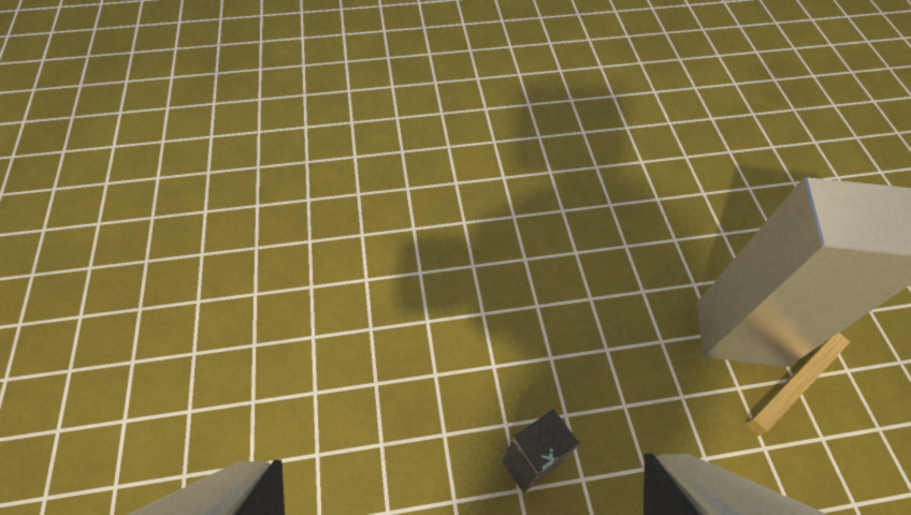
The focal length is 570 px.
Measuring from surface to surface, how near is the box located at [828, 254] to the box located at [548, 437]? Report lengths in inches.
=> 4.6
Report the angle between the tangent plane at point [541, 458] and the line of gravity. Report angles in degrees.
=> 90
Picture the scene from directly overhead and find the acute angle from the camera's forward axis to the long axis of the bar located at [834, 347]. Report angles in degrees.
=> 49
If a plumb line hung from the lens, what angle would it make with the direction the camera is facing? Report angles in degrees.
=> 31
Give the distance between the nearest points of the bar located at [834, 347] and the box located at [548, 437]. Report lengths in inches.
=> 4.5
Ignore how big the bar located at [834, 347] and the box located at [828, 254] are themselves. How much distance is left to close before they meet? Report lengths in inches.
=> 0.2
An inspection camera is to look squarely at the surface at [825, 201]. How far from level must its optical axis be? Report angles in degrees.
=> 90
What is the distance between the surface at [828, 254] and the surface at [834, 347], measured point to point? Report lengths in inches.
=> 5.3
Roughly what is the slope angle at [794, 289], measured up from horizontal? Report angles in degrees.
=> 90
